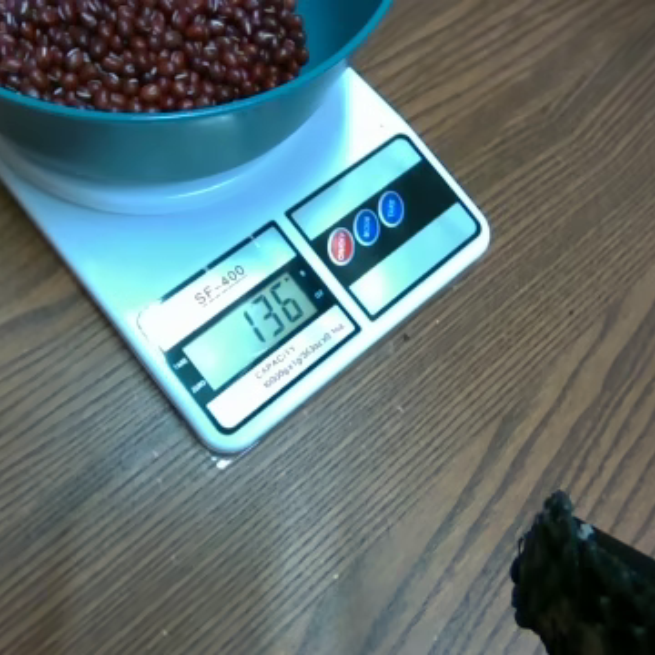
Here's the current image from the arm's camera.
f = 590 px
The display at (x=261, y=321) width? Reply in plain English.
The display at (x=261, y=321) is approximately 2.1 cm in width.
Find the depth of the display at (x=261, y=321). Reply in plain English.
The camera is separated from the display at (x=261, y=321) by 22.5 cm.
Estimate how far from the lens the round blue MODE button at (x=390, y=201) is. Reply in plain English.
The z-distance from the camera to the round blue MODE button at (x=390, y=201) is 24.6 cm.
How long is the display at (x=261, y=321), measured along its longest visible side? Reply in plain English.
Judging from the image, the display at (x=261, y=321) is about 5.1 cm long.
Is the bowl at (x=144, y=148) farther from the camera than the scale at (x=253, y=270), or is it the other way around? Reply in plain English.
Comparing how far the bowl at (x=144, y=148) and the scale at (x=253, y=270) are from the camera, the farther is the scale.
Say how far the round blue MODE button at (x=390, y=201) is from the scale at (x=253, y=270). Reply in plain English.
Measured point to point, the round blue MODE button at (x=390, y=201) and the scale at (x=253, y=270) are 6.7 cm apart.
